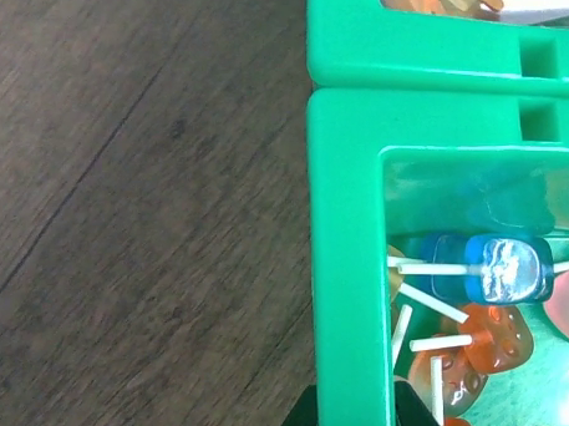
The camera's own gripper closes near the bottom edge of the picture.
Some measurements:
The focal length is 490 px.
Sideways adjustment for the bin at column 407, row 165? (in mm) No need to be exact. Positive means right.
7

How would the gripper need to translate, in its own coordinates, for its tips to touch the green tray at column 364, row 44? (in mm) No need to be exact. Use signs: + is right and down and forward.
(1, -67, 4)

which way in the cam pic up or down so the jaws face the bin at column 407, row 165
up

